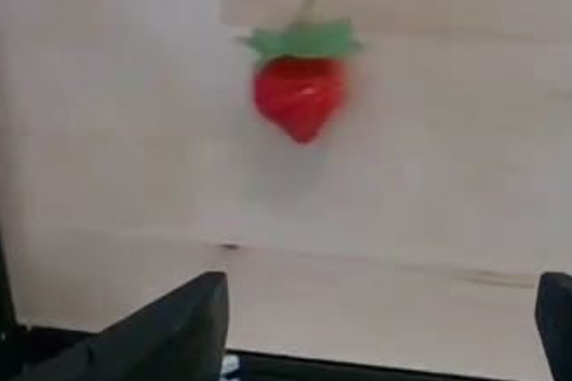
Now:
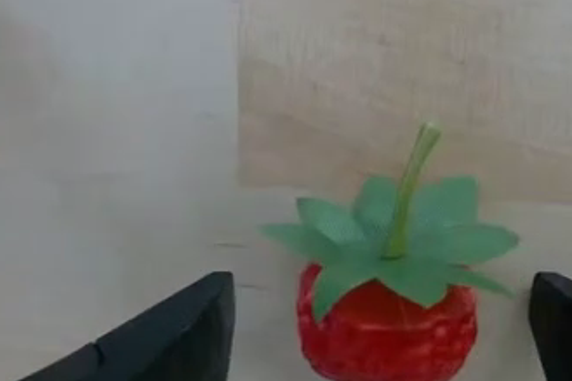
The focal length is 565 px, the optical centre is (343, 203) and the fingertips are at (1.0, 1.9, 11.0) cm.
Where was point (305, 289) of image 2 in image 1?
[252, 70]
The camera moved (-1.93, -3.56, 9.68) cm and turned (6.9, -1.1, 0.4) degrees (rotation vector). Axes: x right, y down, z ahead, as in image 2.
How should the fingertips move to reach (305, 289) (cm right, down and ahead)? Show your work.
Same point in image 1: (252, 70)
Lens distortion: small
Corrected for the turn = (252, 70) rotated by (-6.9, 1.1, -0.4) degrees = (264, 141)
Parallax in y = 141 - 289 = -148 px
Pixels from centre = 141 - 203 = -62 px
Depth = (focal length · move down - pixels from centre · move ahead) / parallax = (565 · (-3.56) - (-62) · 9.68) / (-148) = (-2011.4 - (-600.16)) / (-148) = -1411.24 / (-148) = 9.5 cm
Right of the camera = (x - centre x) · depth / focal length = (305 - 343) · 9.5 / 565 = -0.6 cm
Down from the camera = (y - centre y) · depth / focal length = (289 - 203) · 9.5 / 565 = 1.4 cm
From the fingertips = (right, down, depth) - fingertips = (-0.6, 1.4, 9.5) - (1.0, 1.9, 11.0) = (-1.6, -0.5, -1.5) cm
Would closing now pinch that exact spot? yes
